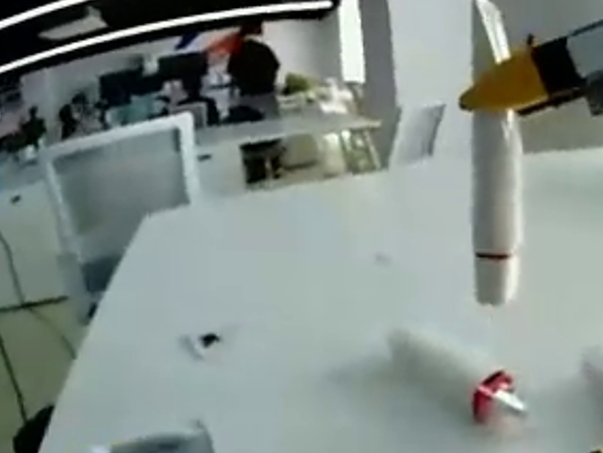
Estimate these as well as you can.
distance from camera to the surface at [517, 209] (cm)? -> I'd estimate 23.8 cm.
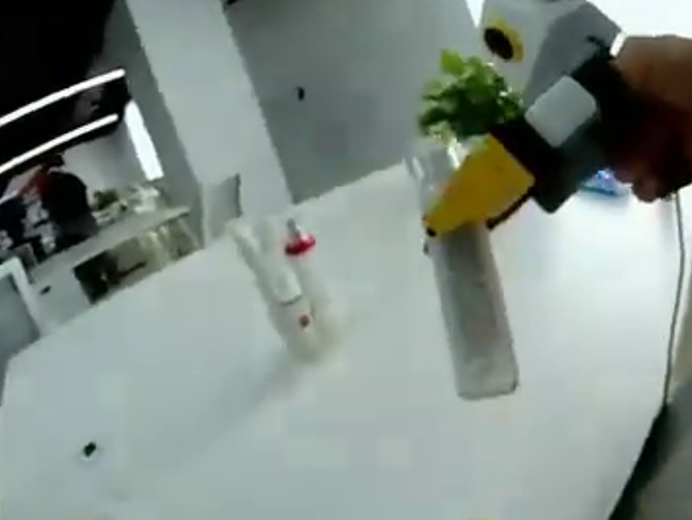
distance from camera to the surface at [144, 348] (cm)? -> I'd estimate 63.8 cm.
